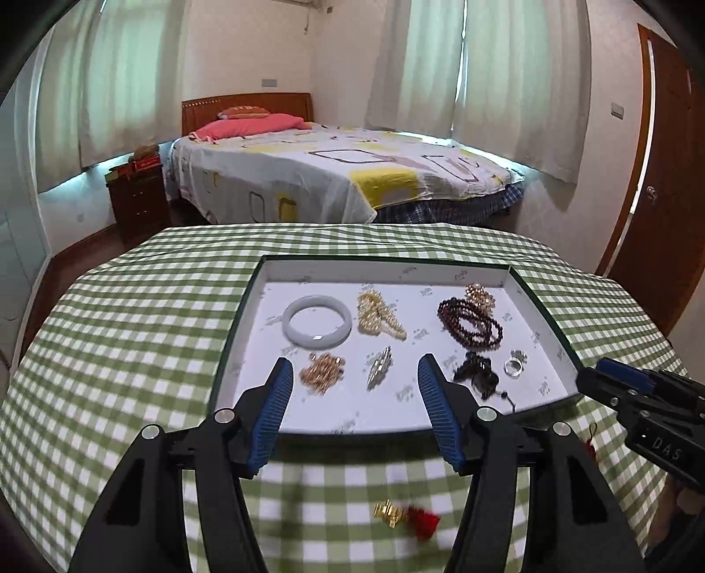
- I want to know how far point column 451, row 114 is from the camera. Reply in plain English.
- It's 1.502 m away.
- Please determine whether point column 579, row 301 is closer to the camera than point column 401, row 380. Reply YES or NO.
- NO
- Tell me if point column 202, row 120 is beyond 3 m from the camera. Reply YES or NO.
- NO
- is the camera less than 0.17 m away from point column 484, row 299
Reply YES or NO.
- NO
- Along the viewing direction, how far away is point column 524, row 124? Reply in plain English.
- Somewhere near 1.137 m.
